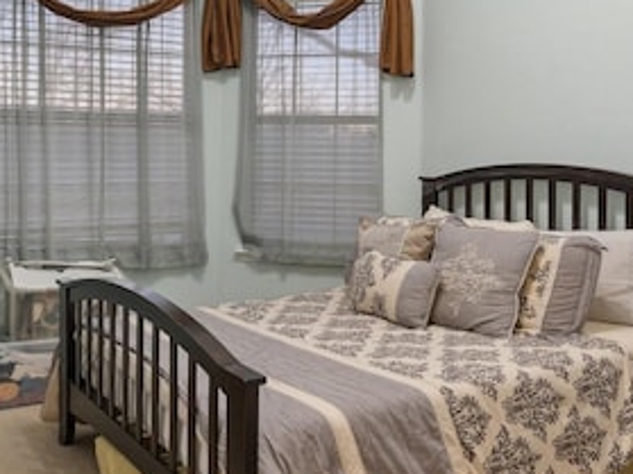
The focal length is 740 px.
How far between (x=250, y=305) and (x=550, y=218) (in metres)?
1.48

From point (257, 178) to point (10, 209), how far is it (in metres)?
1.46

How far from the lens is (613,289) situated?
10.3 feet

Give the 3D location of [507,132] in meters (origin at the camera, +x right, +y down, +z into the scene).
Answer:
(0.96, -0.55, 3.86)

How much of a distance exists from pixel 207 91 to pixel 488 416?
2.86 meters

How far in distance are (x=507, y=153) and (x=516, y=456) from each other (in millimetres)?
1867

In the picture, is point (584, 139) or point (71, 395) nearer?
point (71, 395)

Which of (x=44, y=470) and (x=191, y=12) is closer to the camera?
(x=44, y=470)

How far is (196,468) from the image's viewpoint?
81.6 inches

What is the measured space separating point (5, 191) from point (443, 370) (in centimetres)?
261

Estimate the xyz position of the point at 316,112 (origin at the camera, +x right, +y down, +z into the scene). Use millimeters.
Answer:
(-7, -759, 4413)

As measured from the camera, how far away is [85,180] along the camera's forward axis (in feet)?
13.6

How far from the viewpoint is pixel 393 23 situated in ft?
13.7

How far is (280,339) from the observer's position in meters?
2.80

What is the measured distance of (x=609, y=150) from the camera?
345cm

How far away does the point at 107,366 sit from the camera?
105 inches

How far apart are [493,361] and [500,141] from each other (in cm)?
166

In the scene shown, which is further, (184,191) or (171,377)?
(184,191)

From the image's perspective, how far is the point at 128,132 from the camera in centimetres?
427

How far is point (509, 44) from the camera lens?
379 cm

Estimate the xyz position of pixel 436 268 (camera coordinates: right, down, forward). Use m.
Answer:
(0.48, 0.12, 3.10)

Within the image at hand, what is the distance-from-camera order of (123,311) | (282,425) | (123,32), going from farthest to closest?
(123,32)
(123,311)
(282,425)

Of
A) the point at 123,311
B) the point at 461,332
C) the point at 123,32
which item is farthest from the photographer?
the point at 123,32
